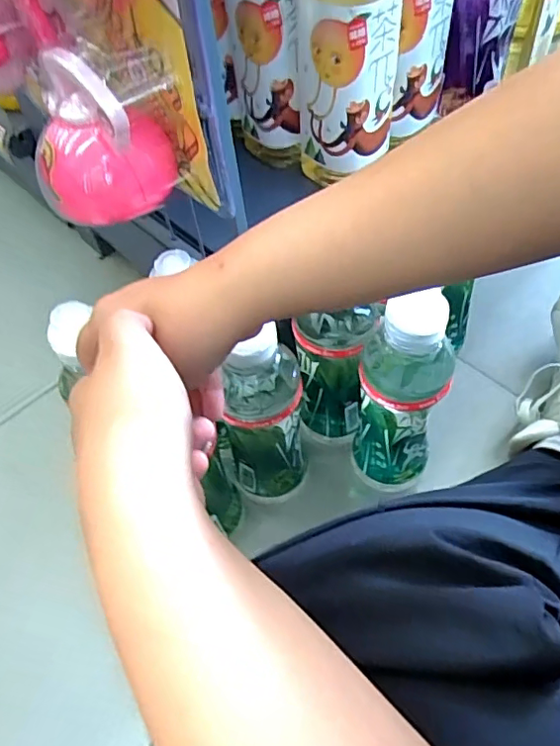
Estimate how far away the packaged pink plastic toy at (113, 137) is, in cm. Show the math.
Edge pixels: (81, 38), (81, 226)
Actual size ≈ 11.5 cm
Size in pixels = 226 − 38 = 188 px
Focal length ≈ 550 px
Depth = focal length × actual size / size in pixels = 550 × 11.5 / 188 = 33.6 cm
